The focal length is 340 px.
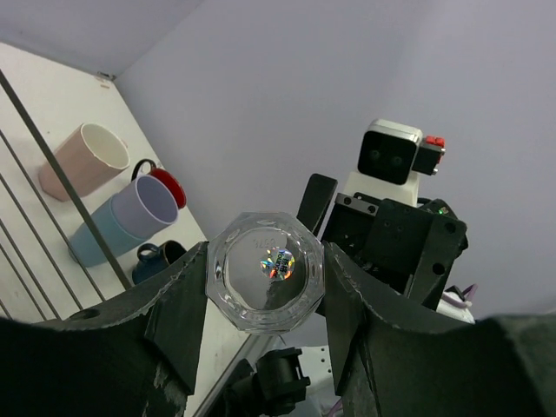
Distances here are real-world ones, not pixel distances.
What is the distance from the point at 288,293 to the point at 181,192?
58.4 centimetres

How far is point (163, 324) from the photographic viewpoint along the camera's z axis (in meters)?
0.093

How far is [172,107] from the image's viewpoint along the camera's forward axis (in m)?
0.885

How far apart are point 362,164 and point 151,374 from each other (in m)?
0.232

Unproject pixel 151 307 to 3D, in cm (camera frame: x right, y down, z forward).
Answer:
(-3.5, 2.5, 8.8)

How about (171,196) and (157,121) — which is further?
(157,121)

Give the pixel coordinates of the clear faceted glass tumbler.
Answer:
(265, 281)

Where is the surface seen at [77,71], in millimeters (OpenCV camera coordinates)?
(-456, -309, 742)

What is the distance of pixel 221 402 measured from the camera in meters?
0.547

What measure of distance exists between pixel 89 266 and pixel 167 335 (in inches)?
18.27

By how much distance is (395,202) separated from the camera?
0.257 metres

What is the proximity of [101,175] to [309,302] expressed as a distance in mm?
452

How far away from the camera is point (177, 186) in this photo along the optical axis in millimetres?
682

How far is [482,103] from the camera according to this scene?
2.329 ft

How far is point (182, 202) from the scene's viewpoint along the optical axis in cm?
66.8

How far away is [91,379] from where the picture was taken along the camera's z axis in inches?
2.39

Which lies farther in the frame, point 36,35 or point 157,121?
point 157,121

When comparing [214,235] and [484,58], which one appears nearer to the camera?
[484,58]
